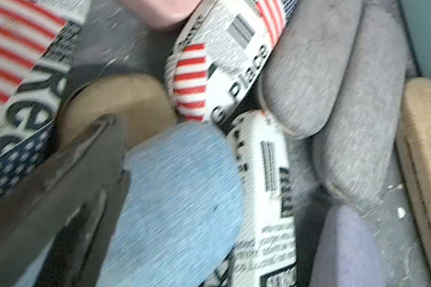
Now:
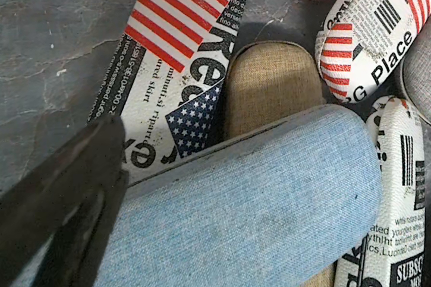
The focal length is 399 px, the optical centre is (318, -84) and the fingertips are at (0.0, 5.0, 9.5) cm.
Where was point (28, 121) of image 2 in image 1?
out of view
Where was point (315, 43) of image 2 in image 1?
[166, 69]
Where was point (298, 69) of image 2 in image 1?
[146, 99]
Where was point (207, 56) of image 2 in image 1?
[28, 97]
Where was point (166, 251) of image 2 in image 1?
out of view
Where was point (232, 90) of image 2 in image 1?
[64, 133]
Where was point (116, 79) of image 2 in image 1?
out of view
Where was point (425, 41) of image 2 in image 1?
[280, 52]
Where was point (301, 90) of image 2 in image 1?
[151, 120]
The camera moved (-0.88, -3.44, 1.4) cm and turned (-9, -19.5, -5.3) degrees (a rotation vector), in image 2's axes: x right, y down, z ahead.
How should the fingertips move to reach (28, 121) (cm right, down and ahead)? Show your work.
In image 1: out of view, so can't triangulate
Depth ≈ 21.0 cm
Right of the camera ≈ -15.3 cm
Down from the camera ≈ 10.2 cm
Offset = (right, down, depth) - fingertips = (-15.3, 10.2, 21.0) - (0.0, 5.0, 9.5) = (-15.3, 5.2, 11.5) cm
Between the fingers? no
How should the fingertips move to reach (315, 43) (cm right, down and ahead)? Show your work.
In image 1: (166, 69)
Lens distortion: small
With the camera's turn undone = (166, 69) rotated by (9, 19.5, 5.3) degrees = (303, -14)
Disparity in y = -14 - 43 = -57 px
Pixels from centre = -14 - (-84) = 70 px
Depth = (focal length · move down - pixels from centre · move ahead) / disparity = (399 · (-3.44) - 70 · 1.4) / (-57) = (-1372.56 - 98) / (-57) = -1470.56 / (-57) = 25.8 cm
Right of the camera ≈ -0.2 cm
Down from the camera ≈ 7.7 cm
Offset = (right, down, depth) - fingertips = (-0.2, 7.7, 25.8) - (0.0, 5.0, 9.5) = (-0.2, 2.7, 16.3) cm
Between the fingers? no
